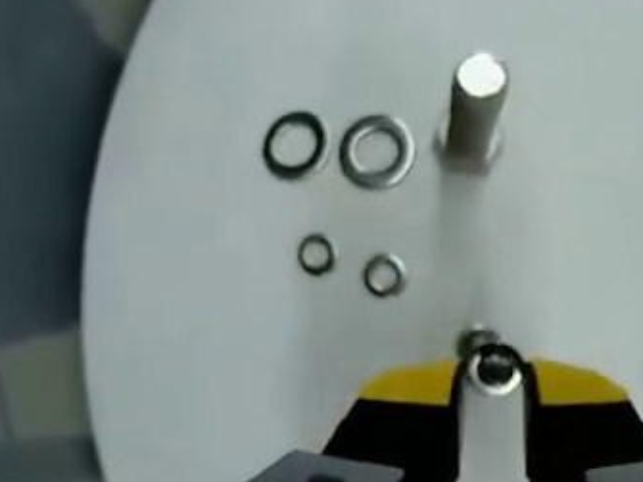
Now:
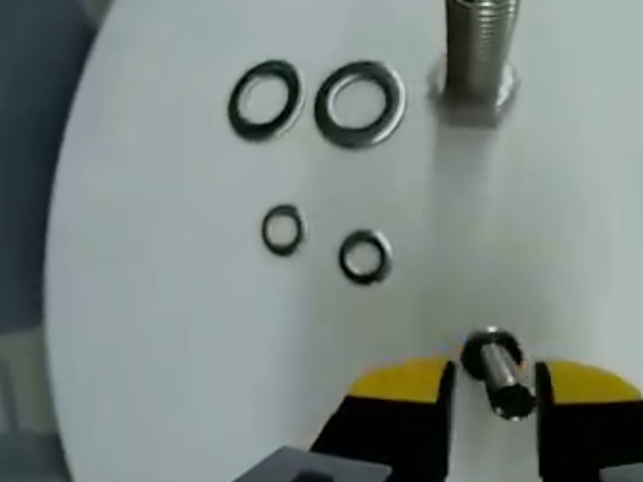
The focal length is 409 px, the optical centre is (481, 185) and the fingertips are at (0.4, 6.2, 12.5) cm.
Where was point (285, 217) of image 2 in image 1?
[317, 244]
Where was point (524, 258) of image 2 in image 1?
[512, 277]
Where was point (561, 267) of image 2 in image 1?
[542, 285]
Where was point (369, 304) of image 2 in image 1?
[387, 314]
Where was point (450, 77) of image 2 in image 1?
[451, 133]
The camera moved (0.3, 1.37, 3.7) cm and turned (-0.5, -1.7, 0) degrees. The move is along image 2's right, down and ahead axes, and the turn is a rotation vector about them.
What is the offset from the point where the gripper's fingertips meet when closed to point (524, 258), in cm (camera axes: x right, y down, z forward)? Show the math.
In image 1: (512, 277)
Lens distortion: too large to triangulate
Estimated depth: about 13.8 cm
Right of the camera = (x - centre x) * depth / focal length = (524 - 481) * 13.8 / 409 = 1.5 cm
Down from the camera = (y - centre y) * depth / focal length = (258 - 185) * 13.8 / 409 = 2.5 cm
From the fingertips = (right, down, depth) - fingertips = (1.5, 2.5, 13.8) - (0.4, 6.2, 12.5) = (1.1, -3.7, 1.3) cm
Between the fingers? no
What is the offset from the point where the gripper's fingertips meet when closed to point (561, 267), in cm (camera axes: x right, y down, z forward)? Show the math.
In image 1: (542, 285)
Lens distortion: small
With the camera's turn undone = (542, 285) rotated by (0.5, 1.7, 0) degrees = (554, 282)
Disparity in y = 282 - 267 = 15 px
Pixels from centre = 282 - 185 = 97 px
Depth = (focal length * move down - pixels from centre * move ahead) / disparity = (409 * 1.37 - 97 * 3.7) / 15 = (560.33 - 358.9) / 15 = 201.43 / 15 = 13.4 cm
Right of the camera = (x - centre x) * depth / focal length = (561 - 481) * 13.4 / 409 = 2.6 cm
Down from the camera = (y - centre y) * depth / focal length = (267 - 185) * 13.4 / 409 = 2.7 cm
From the fingertips = (right, down, depth) - fingertips = (2.6, 2.7, 13.4) - (0.4, 6.2, 12.5) = (2.2, -3.5, 0.9) cm
Between the fingers? no
